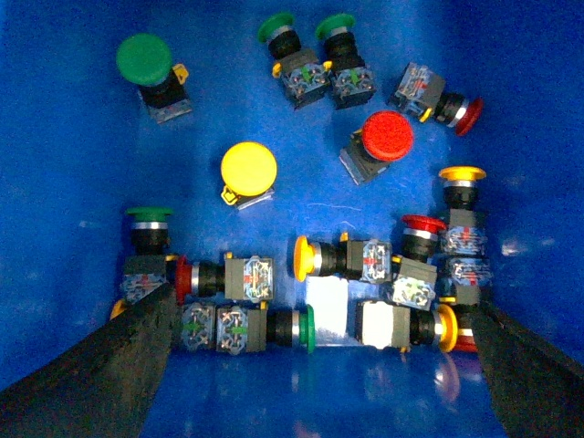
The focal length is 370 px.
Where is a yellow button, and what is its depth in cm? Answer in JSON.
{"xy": [248, 166], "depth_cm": 25.0}
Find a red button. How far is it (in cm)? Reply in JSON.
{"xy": [388, 136], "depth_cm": 26.1}
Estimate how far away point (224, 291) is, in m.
0.274
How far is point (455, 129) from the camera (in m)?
0.321
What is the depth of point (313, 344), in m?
0.265
